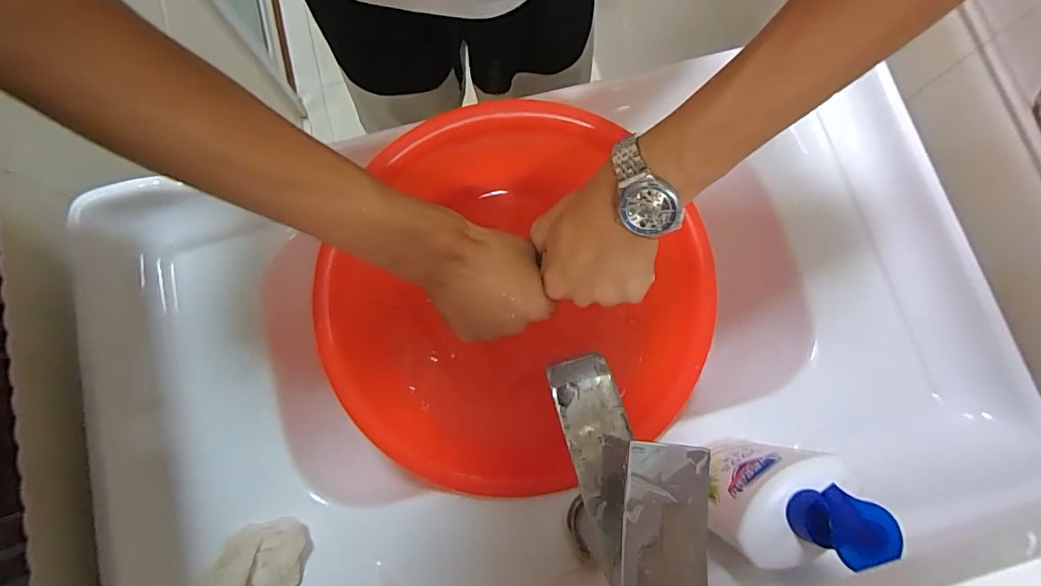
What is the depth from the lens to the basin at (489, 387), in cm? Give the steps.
Edge pixels: (311, 299), (717, 299)
Physical span across the line of sight ≈ 36.5 cm
Apparent span = 717 - 311 = 406 px
Focal length ≈ 470 px
Depth = focal length × physical span / apparent span = 470 × 36.5 / 406 = 42.3 cm
